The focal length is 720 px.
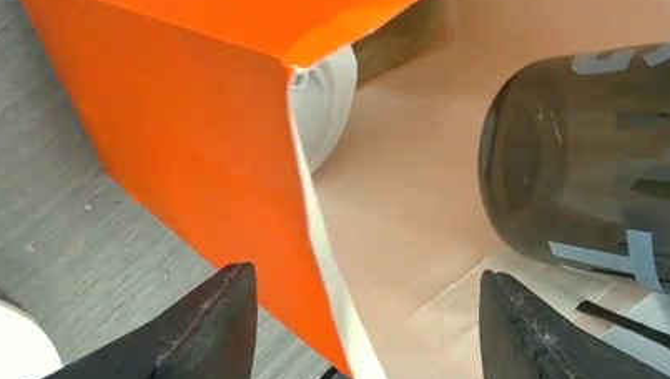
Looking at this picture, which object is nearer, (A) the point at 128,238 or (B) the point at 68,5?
(B) the point at 68,5

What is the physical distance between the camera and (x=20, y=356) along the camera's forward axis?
1.114 feet

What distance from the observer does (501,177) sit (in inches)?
8.74

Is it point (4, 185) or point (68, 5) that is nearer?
point (68, 5)

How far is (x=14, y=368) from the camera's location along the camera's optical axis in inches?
13.33

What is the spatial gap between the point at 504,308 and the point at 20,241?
316 mm

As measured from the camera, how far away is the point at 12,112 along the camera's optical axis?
1.201 ft

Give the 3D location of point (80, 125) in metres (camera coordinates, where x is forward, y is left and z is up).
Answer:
(0.381, 0.131, 0.033)

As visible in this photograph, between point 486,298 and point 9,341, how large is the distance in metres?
0.274

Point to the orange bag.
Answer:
[206,70]

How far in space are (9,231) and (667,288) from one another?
0.309 meters

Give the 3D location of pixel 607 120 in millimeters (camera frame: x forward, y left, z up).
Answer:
(193, -75, 19)

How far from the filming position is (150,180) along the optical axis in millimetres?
294

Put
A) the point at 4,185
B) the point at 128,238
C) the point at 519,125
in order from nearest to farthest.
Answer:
the point at 519,125
the point at 4,185
the point at 128,238

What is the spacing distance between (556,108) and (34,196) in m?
0.274

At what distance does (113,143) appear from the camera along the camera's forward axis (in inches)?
12.77

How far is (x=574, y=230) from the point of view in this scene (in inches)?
8.01

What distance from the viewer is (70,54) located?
12.39 inches
